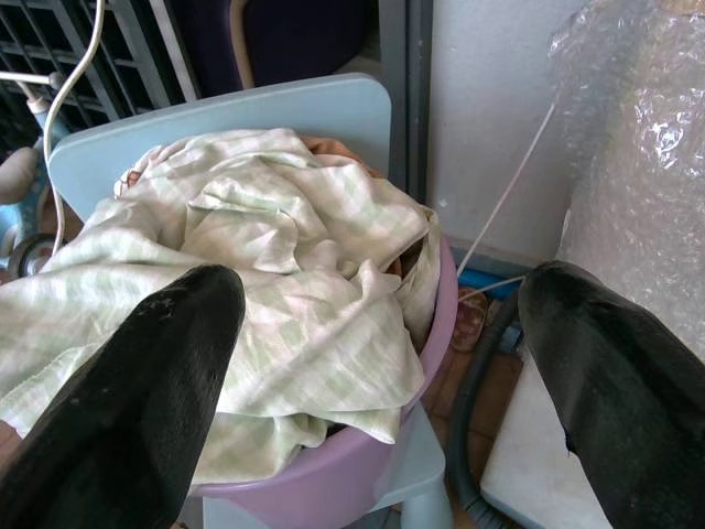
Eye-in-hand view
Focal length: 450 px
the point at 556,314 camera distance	9 cm
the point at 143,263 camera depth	28 cm
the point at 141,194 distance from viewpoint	38 cm
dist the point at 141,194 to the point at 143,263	13 cm
